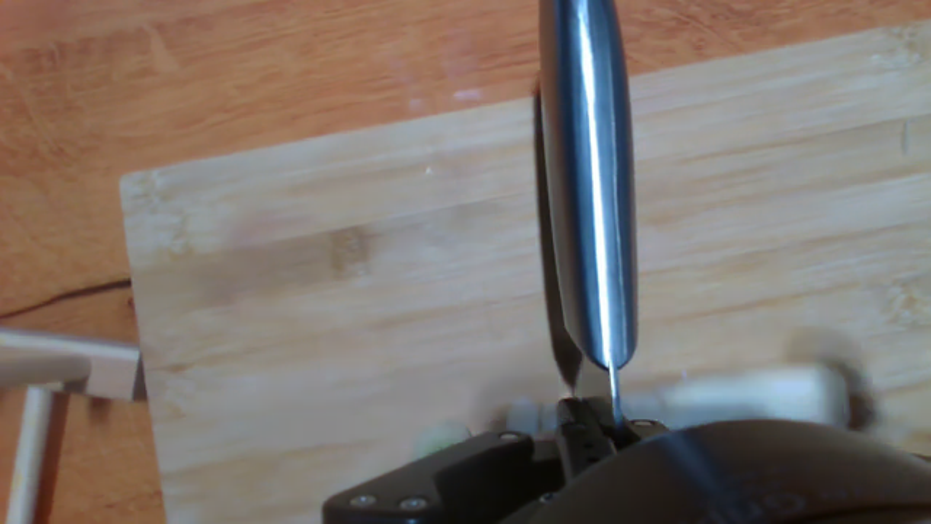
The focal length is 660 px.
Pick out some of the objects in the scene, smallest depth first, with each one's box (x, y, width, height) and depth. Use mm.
white cylindrical object: [0, 348, 90, 39]; 212 mm
white cylindrical object: [626, 364, 224, 65]; 240 mm
wooden cutting board: [122, 23, 809, 500]; 246 mm
white cylindrical object: [6, 387, 48, 137]; 249 mm

